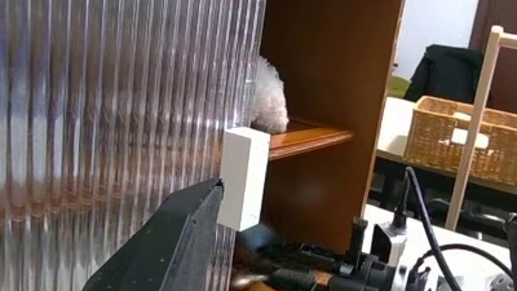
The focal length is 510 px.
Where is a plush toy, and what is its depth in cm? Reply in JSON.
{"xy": [270, 114], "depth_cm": 41.8}
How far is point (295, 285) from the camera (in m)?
0.424
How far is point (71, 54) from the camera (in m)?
0.206
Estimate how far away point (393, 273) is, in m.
0.409
